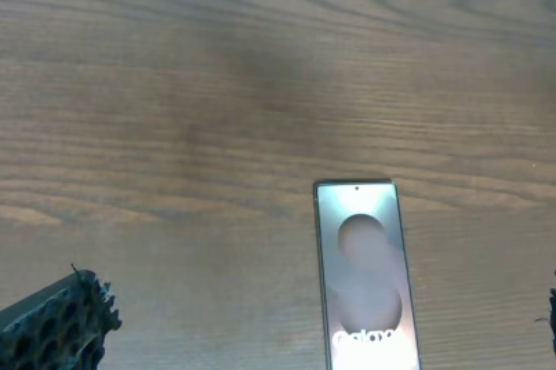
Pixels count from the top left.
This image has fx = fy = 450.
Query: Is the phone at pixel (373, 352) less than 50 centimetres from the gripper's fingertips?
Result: Yes.
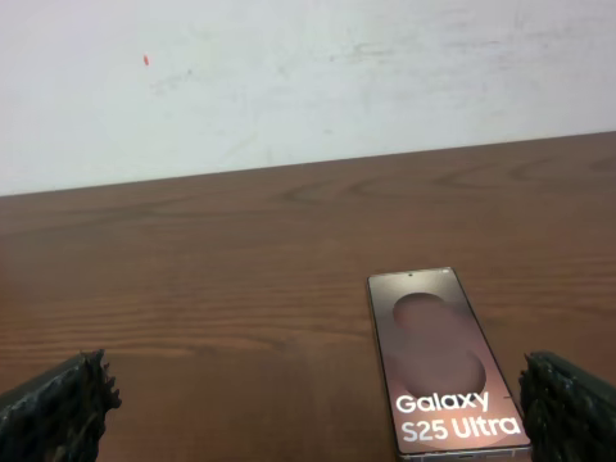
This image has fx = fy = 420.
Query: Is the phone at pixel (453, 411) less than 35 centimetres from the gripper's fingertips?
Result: Yes.
